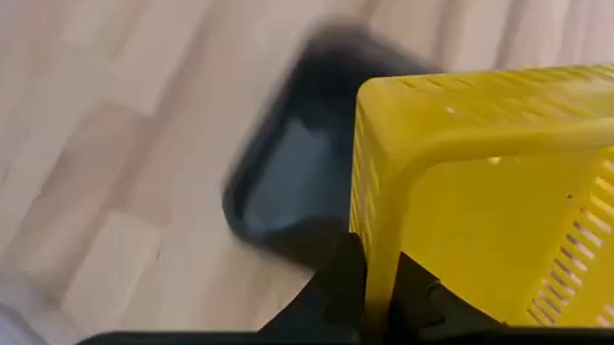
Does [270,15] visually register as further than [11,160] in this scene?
Yes

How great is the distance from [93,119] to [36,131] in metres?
0.04

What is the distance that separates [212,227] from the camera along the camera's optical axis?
1.020ft

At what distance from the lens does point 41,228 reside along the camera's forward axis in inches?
11.47

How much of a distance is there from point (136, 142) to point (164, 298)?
0.12 metres

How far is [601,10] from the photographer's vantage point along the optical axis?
42.8 centimetres

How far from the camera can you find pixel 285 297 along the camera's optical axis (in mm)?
307

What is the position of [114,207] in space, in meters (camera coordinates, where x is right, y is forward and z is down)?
(-0.145, 0.303, 0.027)

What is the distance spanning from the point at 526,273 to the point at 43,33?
14.91 inches

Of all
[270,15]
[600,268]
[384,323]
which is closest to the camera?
[384,323]

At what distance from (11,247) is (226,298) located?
0.16m

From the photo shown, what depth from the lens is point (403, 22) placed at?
0.38m

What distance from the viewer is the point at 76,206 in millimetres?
298

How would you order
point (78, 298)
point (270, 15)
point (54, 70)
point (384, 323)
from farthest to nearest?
point (270, 15), point (54, 70), point (78, 298), point (384, 323)

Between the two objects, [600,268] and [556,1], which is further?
[556,1]

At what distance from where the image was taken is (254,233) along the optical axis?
1.030 ft

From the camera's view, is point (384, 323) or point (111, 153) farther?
point (111, 153)

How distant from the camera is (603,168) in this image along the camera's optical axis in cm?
14.7

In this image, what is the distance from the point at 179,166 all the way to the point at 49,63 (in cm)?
13.0

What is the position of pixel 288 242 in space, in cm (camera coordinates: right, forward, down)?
(-1.5, 31.5, 5.6)

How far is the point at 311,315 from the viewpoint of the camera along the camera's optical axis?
0.203 ft

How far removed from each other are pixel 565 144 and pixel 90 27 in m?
0.36

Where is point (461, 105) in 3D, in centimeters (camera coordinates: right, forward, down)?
(3.3, 8.2, -1.4)
